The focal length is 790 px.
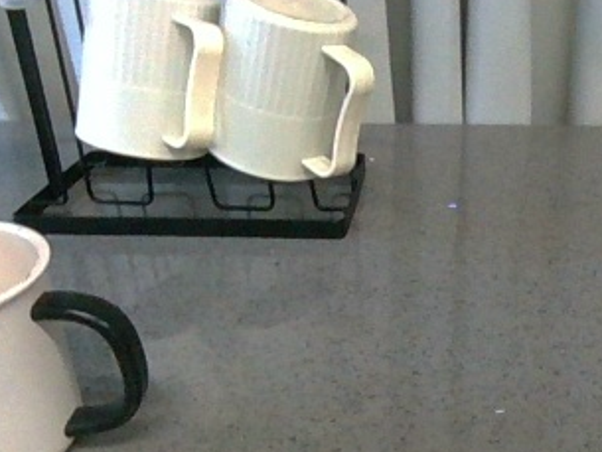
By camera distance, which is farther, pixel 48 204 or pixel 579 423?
pixel 48 204

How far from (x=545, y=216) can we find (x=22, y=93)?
53.6 cm

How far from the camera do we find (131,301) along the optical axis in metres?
0.473

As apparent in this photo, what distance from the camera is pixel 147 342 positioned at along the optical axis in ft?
1.410

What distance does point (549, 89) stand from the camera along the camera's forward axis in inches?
29.22

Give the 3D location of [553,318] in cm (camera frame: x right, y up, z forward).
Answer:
(13.9, -5.1, 41.8)

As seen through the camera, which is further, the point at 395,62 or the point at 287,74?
the point at 395,62

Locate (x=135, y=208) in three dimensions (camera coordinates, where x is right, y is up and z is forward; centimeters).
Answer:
(-11.7, 1.1, 59.6)

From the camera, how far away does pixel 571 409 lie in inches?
13.56

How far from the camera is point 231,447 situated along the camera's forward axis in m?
0.344

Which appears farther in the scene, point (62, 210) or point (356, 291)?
point (62, 210)

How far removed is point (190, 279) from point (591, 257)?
251 millimetres

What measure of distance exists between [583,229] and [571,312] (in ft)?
0.379

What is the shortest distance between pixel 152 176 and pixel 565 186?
32.2cm

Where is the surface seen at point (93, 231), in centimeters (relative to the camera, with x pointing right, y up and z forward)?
(-13.9, -0.5, 56.4)

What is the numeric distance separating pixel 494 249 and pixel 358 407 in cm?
18.5

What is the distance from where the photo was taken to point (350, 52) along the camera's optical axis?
0.457m

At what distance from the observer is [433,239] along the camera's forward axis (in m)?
0.523

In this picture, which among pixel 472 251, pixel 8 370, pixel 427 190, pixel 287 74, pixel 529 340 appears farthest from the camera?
pixel 427 190

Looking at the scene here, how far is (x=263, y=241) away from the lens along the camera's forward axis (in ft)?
1.755

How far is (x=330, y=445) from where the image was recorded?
13.35 inches

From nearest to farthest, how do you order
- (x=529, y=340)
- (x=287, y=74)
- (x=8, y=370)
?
1. (x=8, y=370)
2. (x=529, y=340)
3. (x=287, y=74)

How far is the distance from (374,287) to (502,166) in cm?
23.1
